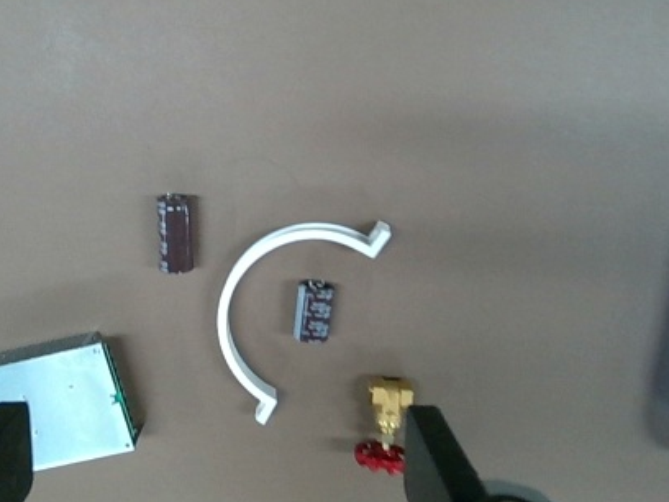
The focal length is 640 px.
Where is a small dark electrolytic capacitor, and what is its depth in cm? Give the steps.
Position in the image: (315, 307)
Endpoints: (310, 341), (317, 281)
Size in pixels = √((317 − 310)² + (341 − 281)²) = 60 px
Actual size ≈ 5.0 cm
Distance from the camera = focal length × actual size ÷ size in pixels = 640 × 5.0 ÷ 60 = 53.3 cm
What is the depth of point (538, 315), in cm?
54.1
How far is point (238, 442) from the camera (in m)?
0.571
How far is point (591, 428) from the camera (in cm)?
55.7
